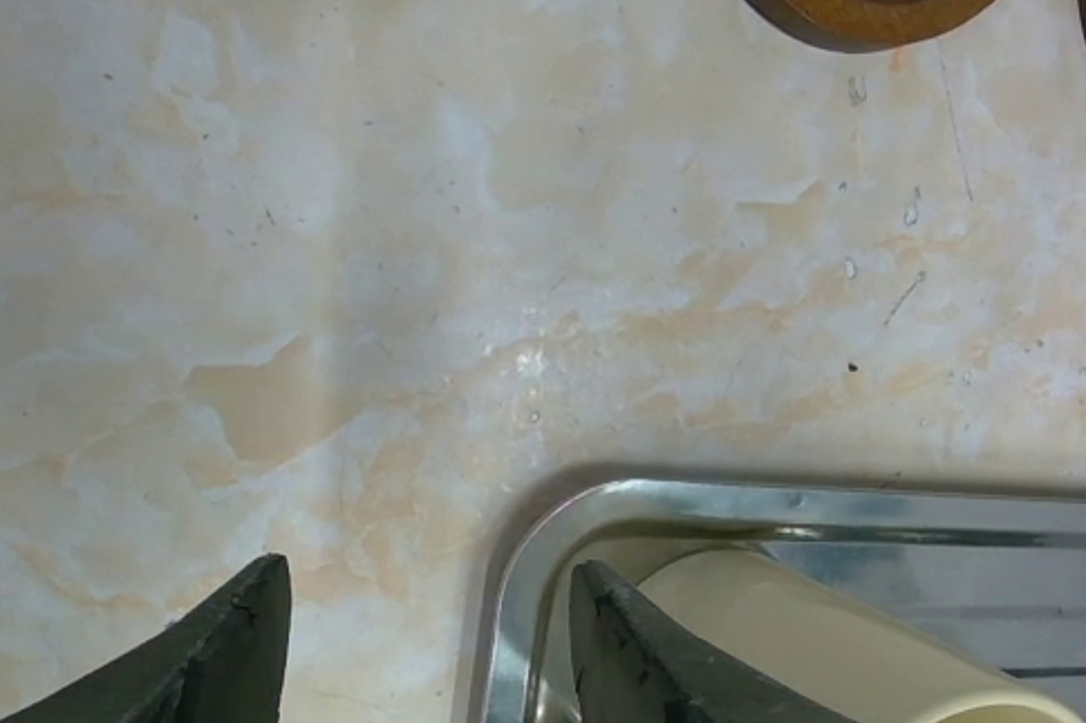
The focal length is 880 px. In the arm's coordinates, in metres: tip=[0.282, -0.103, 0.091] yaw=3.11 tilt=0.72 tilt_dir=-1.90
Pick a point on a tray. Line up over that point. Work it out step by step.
Tray: pixel (1019, 580)
Going straight down, the gripper lands at: (357, 491)
Gap right in the picture ≈ 0.225 m
Gap up in the picture ≈ -0.045 m
Picture right, in the arm's axes = (cos(yaw), sin(yaw)) = (cos(3.11), sin(3.11)) = (-1.000, 0.032)
Picture up, in the arm's axes = (-sin(yaw), cos(yaw)) = (-0.032, -1.000)
Move = gap right × picture right + gap up × picture up = 0.225 × (-1.000, 0.032) + (-0.045) × (-0.032, -1.000) = (-0.224, 0.052) m
Target = tip + move = (0.282, -0.103) + (-0.224, 0.052) = (0.058, -0.051) m
Distance to move = √((-0.224)² + 0.052²) = 0.230 m
Lined up before the move (within 0.02 m)? 0.230 ≥ 0.02, so no
